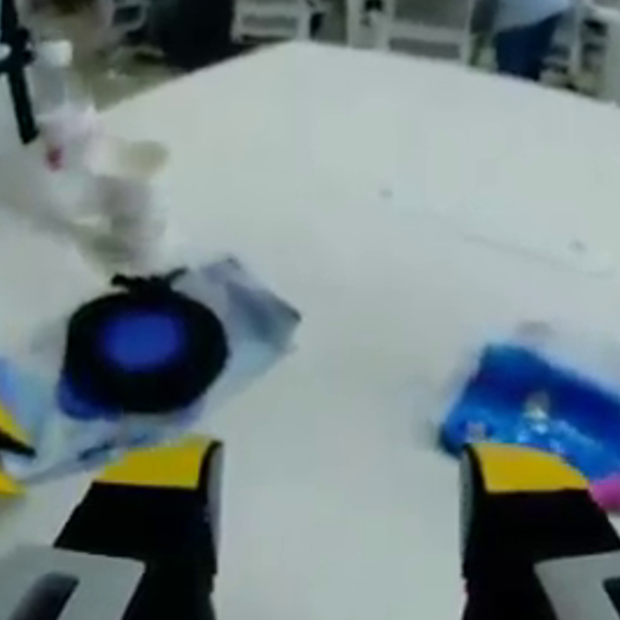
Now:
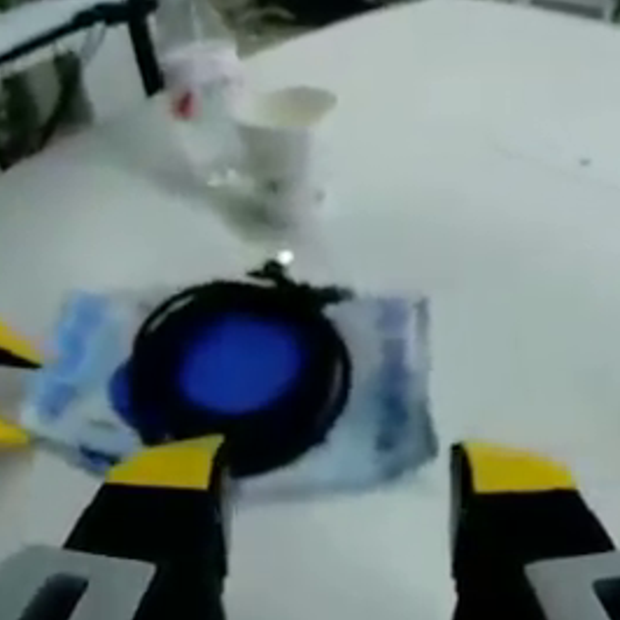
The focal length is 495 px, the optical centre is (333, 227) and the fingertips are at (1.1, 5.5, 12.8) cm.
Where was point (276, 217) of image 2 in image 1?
[126, 249]
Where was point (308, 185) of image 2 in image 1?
[151, 221]
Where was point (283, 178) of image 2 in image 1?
[129, 215]
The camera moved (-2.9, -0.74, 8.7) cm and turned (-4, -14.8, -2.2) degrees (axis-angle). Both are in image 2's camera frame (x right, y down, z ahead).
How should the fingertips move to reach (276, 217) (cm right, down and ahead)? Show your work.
In image 1: (126, 249)
Lens distortion: too large to triangulate
Depth by eye ≈ 34.3 cm
Right of the camera = (x − centre x) × depth ÷ focal length = (276 − 333) × 34.3 ÷ 495 = -3.9 cm
Down from the camera = (y − centre y) × depth ÷ focal length = (217 − 227) × 34.3 ÷ 495 = -0.7 cm
From the fingertips = (right, down, depth) − fingertips = (-3.9, -0.7, 34.3) − (1.1, 5.5, 12.8) = (-5.0, -6.2, 21.5) cm
Between the fingers? no
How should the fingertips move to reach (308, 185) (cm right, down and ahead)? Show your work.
In image 1: (151, 221)
Lens distortion: too large to triangulate
Depth by eye ≈ 32.4 cm
Right of the camera = (x − centre x) × depth ÷ focal length = (308 − 333) × 32.4 ÷ 495 = -1.6 cm
Down from the camera = (y − centre y) × depth ÷ focal length = (185 − 227) × 32.4 ÷ 495 = -2.7 cm
From the fingertips = (right, down, depth) − fingertips = (-1.6, -2.7, 32.4) − (1.1, 5.5, 12.8) = (-2.7, -8.2, 19.6) cm
Between the fingers? no
